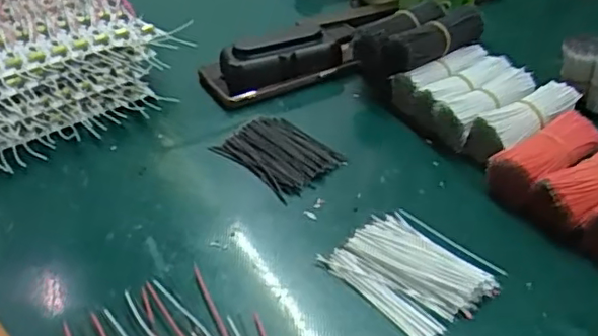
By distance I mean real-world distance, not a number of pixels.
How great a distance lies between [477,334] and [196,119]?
0.291 metres

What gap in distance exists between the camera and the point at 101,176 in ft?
1.539

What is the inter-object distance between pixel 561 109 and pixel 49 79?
405mm

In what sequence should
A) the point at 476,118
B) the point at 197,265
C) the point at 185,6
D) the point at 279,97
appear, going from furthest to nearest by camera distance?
the point at 185,6
the point at 279,97
the point at 476,118
the point at 197,265

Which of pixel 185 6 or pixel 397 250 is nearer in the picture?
pixel 397 250

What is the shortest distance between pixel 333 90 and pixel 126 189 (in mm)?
204

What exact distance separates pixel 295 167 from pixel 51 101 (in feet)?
0.703

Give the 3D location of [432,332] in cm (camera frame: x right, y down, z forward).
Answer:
(7.2, 8.9, 33.3)

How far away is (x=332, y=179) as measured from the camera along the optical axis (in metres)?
0.448

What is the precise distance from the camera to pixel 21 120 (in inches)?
19.36

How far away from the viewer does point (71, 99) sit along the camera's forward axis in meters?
0.517

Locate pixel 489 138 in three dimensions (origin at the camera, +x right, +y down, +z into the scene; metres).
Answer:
(0.134, -0.021, 0.430)

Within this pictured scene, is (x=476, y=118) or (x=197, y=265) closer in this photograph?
(x=197, y=265)

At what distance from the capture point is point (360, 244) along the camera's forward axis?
38.4cm

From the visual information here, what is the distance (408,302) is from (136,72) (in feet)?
1.043

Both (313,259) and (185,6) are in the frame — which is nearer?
(313,259)

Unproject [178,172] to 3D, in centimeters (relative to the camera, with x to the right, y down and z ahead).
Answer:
(-9.1, 0.3, 46.8)

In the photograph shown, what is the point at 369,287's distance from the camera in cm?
36.0

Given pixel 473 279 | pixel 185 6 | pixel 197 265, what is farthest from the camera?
pixel 185 6

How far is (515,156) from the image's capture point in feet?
1.297

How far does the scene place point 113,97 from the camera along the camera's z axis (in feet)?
1.736

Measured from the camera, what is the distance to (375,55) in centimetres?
51.4

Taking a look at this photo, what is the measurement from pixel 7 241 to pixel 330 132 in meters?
0.247
